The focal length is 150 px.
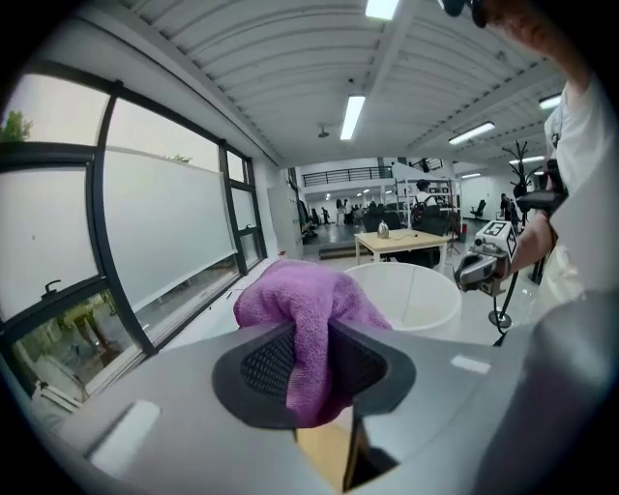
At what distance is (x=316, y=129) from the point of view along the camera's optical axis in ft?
7.97

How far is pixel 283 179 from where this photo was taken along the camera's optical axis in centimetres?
422.3

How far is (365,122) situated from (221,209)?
2.98m

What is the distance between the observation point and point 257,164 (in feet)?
9.05

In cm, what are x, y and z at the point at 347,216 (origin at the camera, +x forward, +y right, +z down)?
(677.1, 184.1, -142.5)

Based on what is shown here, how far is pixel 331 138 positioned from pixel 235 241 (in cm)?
298.7

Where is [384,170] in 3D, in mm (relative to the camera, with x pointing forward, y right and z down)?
(5840, 3454, -3458)

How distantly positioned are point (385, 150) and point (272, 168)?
120.04 inches

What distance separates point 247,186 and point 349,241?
116.49 inches

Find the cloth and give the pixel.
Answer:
(305,308)

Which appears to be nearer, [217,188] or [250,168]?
[217,188]

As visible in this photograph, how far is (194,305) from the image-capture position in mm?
1283

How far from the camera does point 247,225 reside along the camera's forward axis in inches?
101.00

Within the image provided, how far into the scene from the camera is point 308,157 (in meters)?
3.64

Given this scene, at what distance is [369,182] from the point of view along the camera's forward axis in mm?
5981

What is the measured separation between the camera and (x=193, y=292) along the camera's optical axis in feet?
4.31

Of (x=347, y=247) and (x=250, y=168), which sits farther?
(x=347, y=247)

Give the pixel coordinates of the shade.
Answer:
(411, 295)

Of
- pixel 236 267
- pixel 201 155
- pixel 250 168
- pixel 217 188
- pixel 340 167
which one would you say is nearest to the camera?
pixel 201 155
